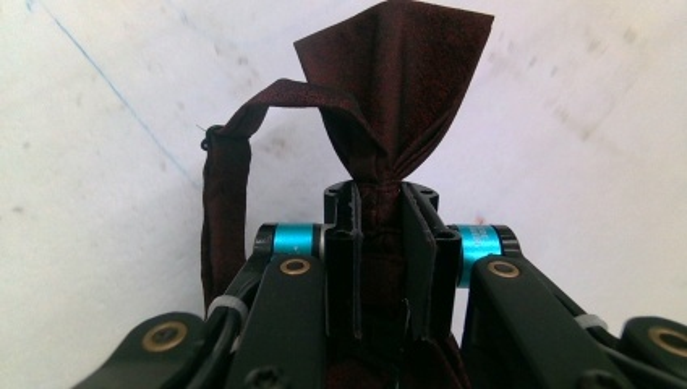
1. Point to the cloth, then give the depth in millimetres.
389,98, 83 millimetres
